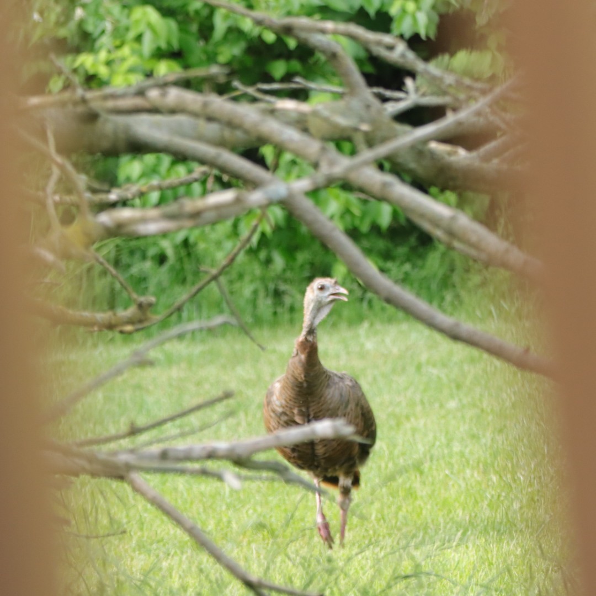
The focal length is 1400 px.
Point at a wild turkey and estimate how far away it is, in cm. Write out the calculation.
Position in the image: (318, 404)
Edge pixels: (308, 287), (329, 547)
Span in the image = sqrt((329 - 308)**2 + (547 - 287)**2) = 261 px
Physical span ~ 90.3 cm
Depth = focal length * physical span / span in the image = 1400 * 90.3 / 261 = 484.4 cm
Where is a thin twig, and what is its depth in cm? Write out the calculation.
Position in the image: (244, 445)
Edge pixels: (116, 461), (353, 429)
Span in the image = sqrt((353 - 116)**2 + (461 - 429)**2) = 239 px
Physical span ~ 43.3 cm
Depth = focal length * physical span / span in the image = 1400 * 43.3 / 239 = 253.6 cm
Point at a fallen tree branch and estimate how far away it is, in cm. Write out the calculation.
Position in the image: (347, 249)
Edge pixels: (132, 129), (549, 374)
Span in the image = sqrt((549 - 132)**2 + (374 - 129)**2) = 484 px
Physical span ~ 89.8 cm
Depth = focal length * physical span / span in the image = 1400 * 89.8 / 484 = 259.8 cm
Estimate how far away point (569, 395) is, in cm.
236.8
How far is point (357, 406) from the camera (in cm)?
489.7
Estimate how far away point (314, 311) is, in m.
4.791
